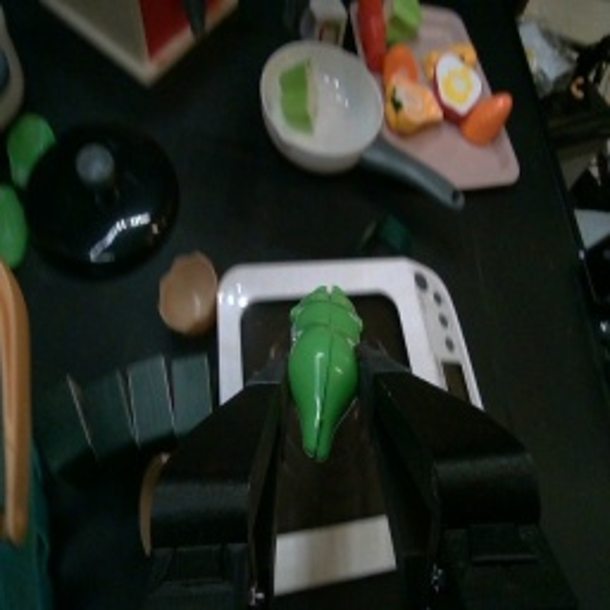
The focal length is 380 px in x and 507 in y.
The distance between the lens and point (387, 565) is 207 mm.
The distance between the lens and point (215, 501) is 70 mm.
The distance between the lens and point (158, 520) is 69 mm.
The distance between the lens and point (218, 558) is 69 mm.
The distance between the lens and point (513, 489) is 72 mm.
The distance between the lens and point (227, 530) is 69 mm.
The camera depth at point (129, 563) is 198 mm.
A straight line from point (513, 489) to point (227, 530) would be 55 mm long.
